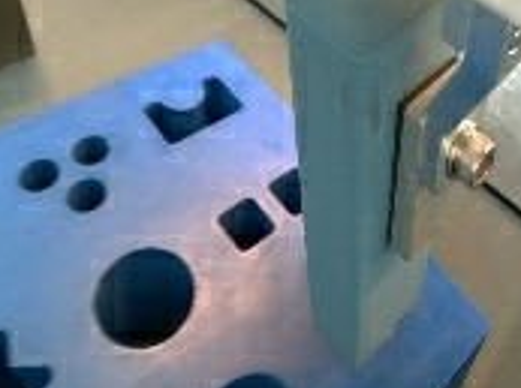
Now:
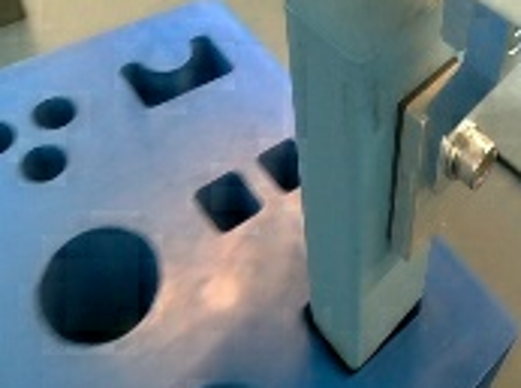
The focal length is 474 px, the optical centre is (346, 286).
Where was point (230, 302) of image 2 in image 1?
[255, 308]
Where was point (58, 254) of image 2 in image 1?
[108, 273]
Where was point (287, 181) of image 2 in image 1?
[293, 206]
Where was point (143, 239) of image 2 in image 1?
[177, 257]
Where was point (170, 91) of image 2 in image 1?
[188, 128]
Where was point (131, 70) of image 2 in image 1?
[154, 109]
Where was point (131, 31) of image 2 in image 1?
[149, 73]
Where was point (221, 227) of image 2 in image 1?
[242, 246]
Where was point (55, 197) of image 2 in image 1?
[100, 224]
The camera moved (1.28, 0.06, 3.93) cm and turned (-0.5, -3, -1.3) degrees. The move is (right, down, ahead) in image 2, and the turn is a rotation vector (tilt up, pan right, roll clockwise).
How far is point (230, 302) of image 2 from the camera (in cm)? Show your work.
Same point in image 1: (255, 308)
Lens distortion: small
Without the rotation = (255, 308) rotated by (0.5, 3, 1.3) degrees = (280, 302)
Disparity in x = 280 - 230 = 50 px
Pixels from centre = 280 - 346 = -66 px
Depth = (focal length * move right - pixels from centre * move ahead) / disparity = (474 * 1.28 - (-66) * 3.93) / 50 = (606.72 - (-259.38)) / 50 = 866.1 / 50 = 17.3 cm
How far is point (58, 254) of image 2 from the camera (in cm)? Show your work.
Same point in image 1: (108, 273)
Lens distortion: small, but non-square pixels can throw off triangulation
Depth ≈ 17.7 cm
